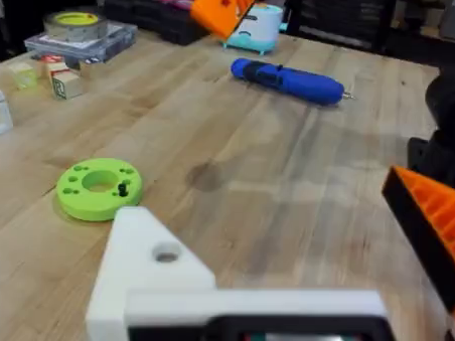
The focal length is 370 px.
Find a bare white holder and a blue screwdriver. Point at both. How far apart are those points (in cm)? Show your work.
Bare white holder: pixel (148, 266), depth ≈ 12.9 cm
Blue screwdriver: pixel (288, 81), depth ≈ 63.7 cm
Gap in the image plane ≈ 23.3 cm
Depth gap = 63.7 - 12.9 = 50.8 cm
Straight-line distance = √(gap in the image plane² + depth gap²) = √(23.3² + 50.8²) = 55.9 cm
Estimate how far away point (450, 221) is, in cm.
14.8
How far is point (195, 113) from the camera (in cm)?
57.6
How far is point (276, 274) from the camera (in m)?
0.346
